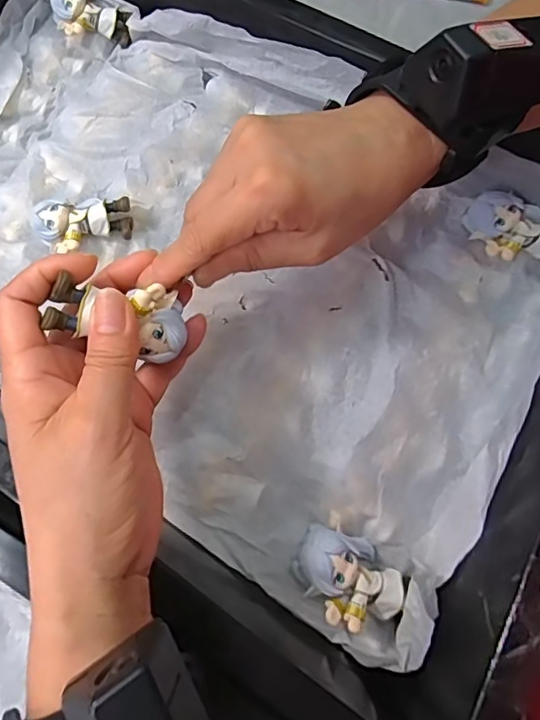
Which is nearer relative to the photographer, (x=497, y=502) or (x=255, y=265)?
(x=255, y=265)

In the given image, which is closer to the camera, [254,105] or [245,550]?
[245,550]

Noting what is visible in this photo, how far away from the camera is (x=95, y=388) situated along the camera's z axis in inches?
7.53

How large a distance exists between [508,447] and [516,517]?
0.033 meters

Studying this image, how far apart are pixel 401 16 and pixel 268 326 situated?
0.938 feet

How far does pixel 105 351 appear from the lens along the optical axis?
0.200 m

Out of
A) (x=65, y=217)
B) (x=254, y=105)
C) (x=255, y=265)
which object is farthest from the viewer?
(x=254, y=105)

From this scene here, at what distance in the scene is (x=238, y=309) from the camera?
0.309m

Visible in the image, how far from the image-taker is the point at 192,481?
304mm

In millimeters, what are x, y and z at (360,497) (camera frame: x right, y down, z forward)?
(45, 67, 312)

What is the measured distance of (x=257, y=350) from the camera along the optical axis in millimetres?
306

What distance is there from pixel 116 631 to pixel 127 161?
252mm

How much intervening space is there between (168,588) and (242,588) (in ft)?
0.214

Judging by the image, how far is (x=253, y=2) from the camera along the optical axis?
280 mm

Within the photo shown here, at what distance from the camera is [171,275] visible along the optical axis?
0.730 feet

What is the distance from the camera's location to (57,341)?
22.0cm

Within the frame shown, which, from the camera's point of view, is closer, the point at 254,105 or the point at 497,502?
the point at 497,502

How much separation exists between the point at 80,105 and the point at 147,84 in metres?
0.050

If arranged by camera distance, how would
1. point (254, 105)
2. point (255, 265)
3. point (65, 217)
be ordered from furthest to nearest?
point (254, 105), point (65, 217), point (255, 265)

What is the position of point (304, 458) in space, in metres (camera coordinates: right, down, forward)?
(0.016, 0.049, 0.312)

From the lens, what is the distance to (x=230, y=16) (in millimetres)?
298

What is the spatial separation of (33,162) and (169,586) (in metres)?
0.263

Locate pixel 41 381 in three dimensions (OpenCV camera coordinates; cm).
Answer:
(-8.7, 0.7, 19.4)
